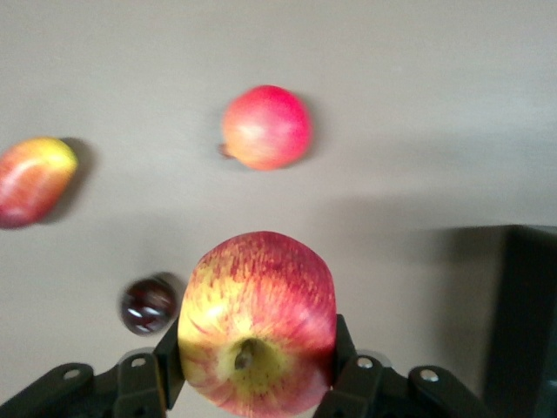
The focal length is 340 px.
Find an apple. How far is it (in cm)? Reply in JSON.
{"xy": [258, 318], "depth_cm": 11.7}
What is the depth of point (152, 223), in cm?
37.9
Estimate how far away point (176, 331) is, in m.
0.139
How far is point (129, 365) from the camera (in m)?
0.111
